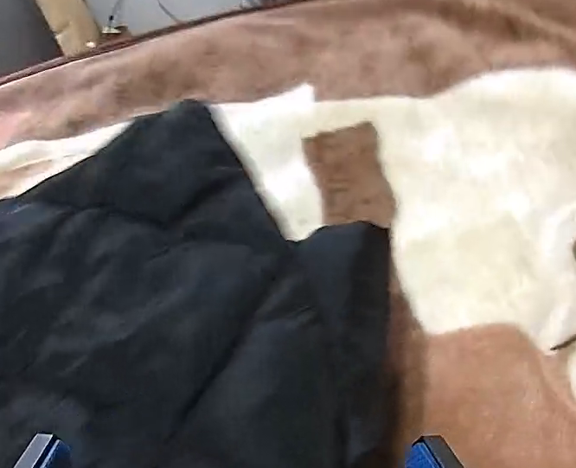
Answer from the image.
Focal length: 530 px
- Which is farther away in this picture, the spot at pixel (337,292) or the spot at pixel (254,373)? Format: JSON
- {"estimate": "spot at pixel (337,292)"}
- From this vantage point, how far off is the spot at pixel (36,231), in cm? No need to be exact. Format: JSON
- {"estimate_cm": 23}
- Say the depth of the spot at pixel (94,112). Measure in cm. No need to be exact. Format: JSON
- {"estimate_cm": 62}
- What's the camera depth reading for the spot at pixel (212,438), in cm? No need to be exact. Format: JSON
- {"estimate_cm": 16}
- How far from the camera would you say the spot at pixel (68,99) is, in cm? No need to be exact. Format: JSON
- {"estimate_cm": 66}
